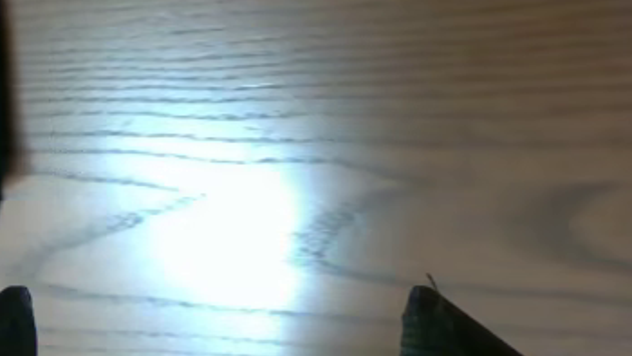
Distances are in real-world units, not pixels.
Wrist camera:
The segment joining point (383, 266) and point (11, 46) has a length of 18.5 centimeters.
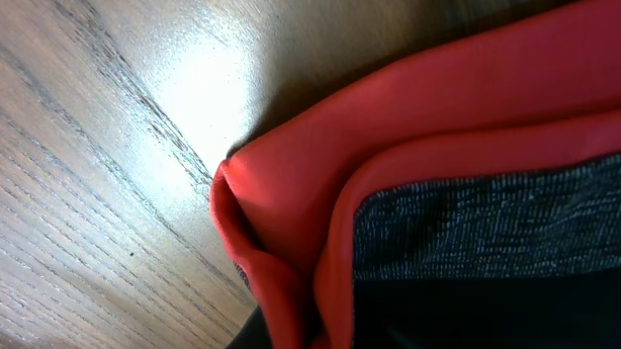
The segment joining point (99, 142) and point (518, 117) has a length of 9.3 centimeters.
